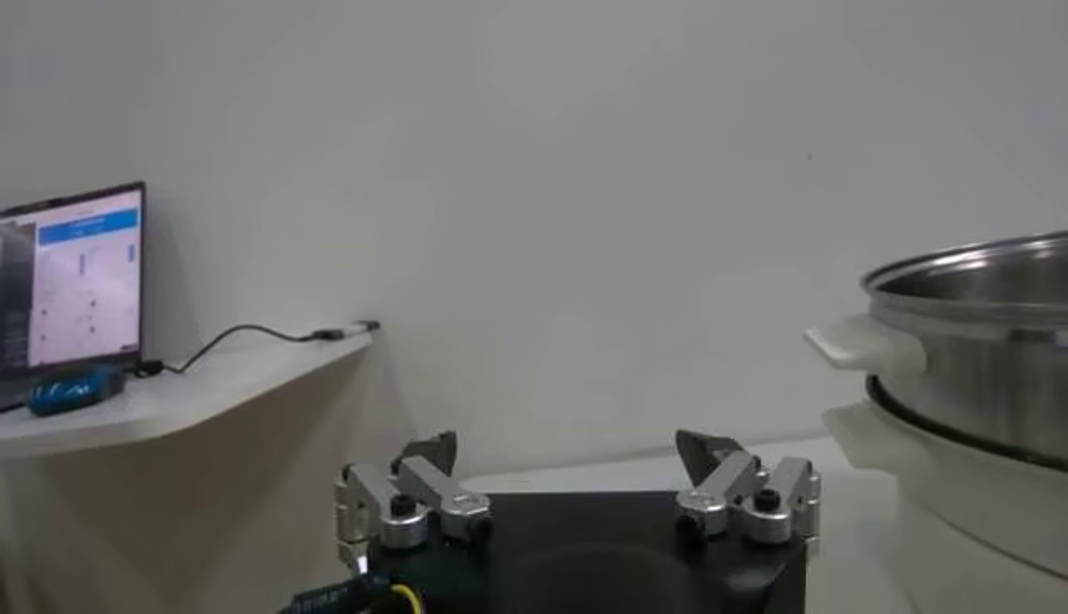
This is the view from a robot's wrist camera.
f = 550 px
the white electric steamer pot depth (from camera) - 26.3 cm
